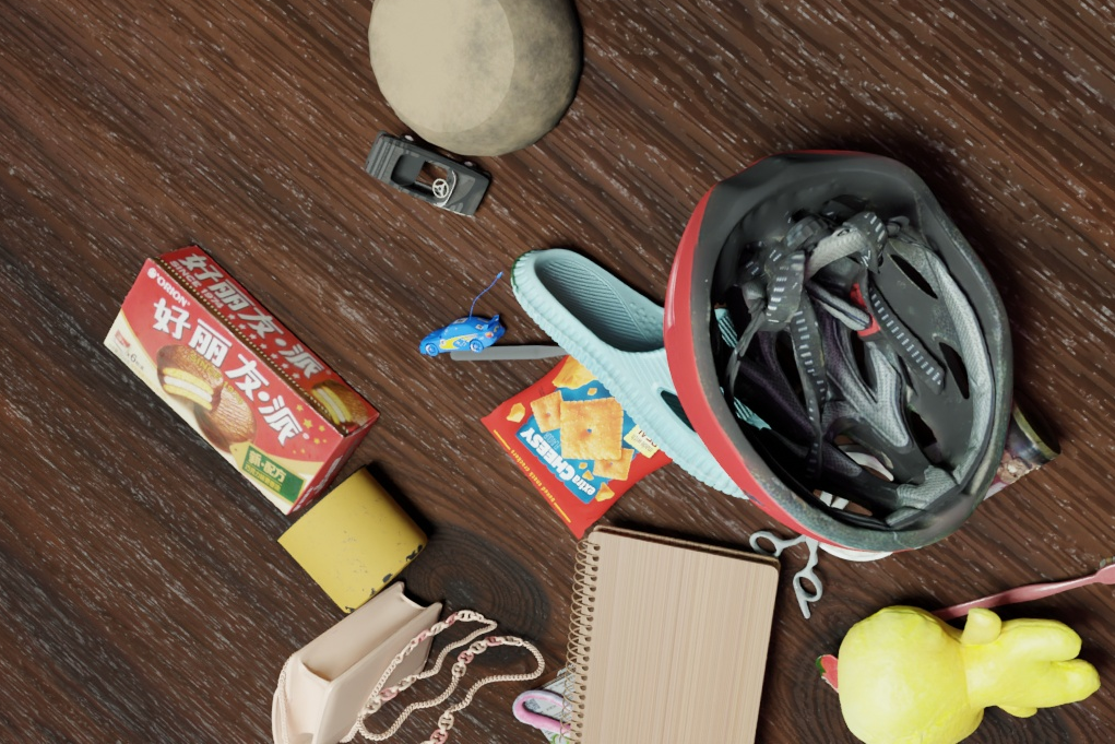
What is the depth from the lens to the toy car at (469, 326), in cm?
82.8
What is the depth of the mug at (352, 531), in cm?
91.2
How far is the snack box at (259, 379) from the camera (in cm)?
91.1
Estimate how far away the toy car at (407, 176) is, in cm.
78.4
